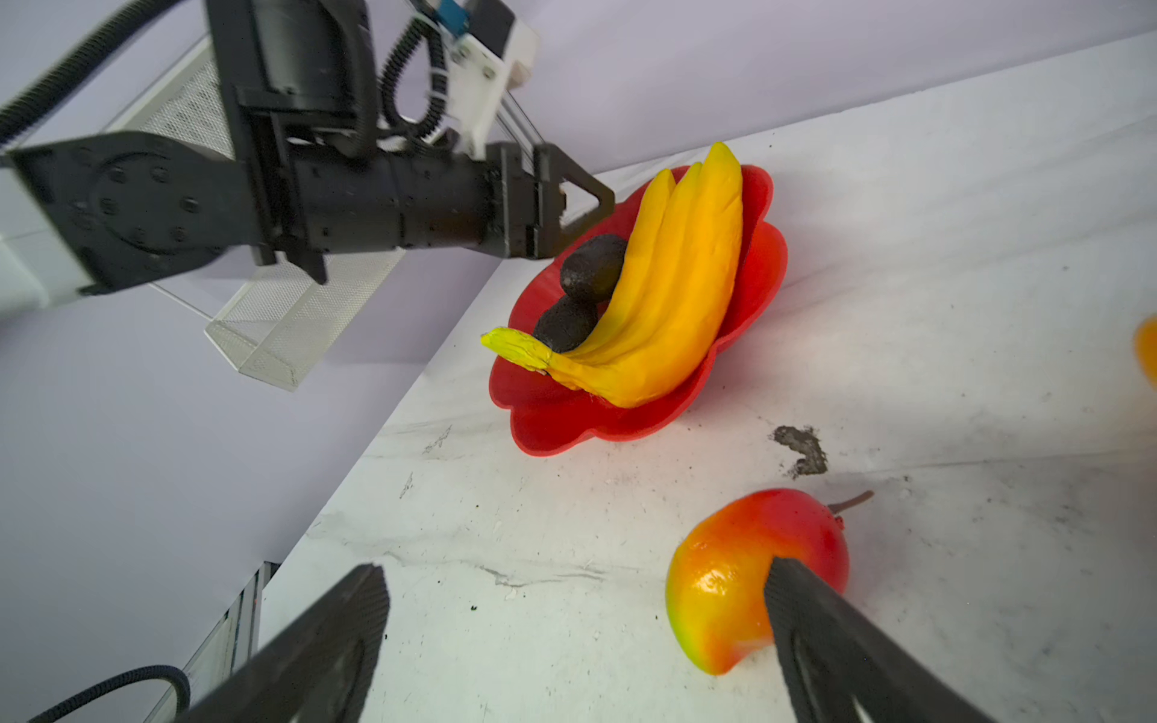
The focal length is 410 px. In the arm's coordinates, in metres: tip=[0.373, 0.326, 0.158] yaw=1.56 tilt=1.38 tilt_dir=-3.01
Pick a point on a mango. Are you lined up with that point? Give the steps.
Mango: pixel (733, 581)
Going straight down, the gripper lands at: (770, 698)
Gap right in the image ≈ 0.010 m, ignoring height (the point only appears left of the landing spot because of the viewpoint)
Gap up in the image ≈ 0.027 m
Image right, in the arm's axes = (cos(yaw), sin(yaw)) = (cos(1.56), sin(1.56)) = (0.011, 1.000)
Image up, in the arm's axes = (-sin(yaw), cos(yaw)) = (-1.000, 0.011)
Move = gap right × image right + gap up × image up = 0.010 × (0.011, 1.000) + 0.027 × (-1.000, 0.011) = (-0.027, 0.010) m
New position = tip + move = (0.373, 0.326) + (-0.027, 0.010) = (0.346, 0.336) m
Length of the move = √((-0.027)² + 0.010²) = 0.029 m
Lined up (within 0.02 m)? 0.029 ≥ 0.02, so no
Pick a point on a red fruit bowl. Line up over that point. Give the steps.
Red fruit bowl: pixel (754, 261)
Going straight down, the gripper lands at: (770, 698)
Gap right in the image ≈ 0.078 m, ignoring height (the point only appears left of the landing spot because of the viewpoint)
Gap up in the image ≈ 0.192 m
Image right, in the arm's axes = (cos(yaw), sin(yaw)) = (cos(1.56), sin(1.56)) = (0.011, 1.000)
Image up, in the arm's axes = (-sin(yaw), cos(yaw)) = (-1.000, 0.011)
Move = gap right × image right + gap up × image up = 0.078 × (0.011, 1.000) + 0.192 × (-1.000, 0.011) = (-0.191, 0.080) m
New position = tip + move = (0.373, 0.326) + (-0.191, 0.080) = (0.182, 0.406) m
Length of the move = √((-0.191)² + 0.080²) = 0.207 m
Lined up to begin with (within 0.02 m)? 0.207 ≥ 0.02, so no
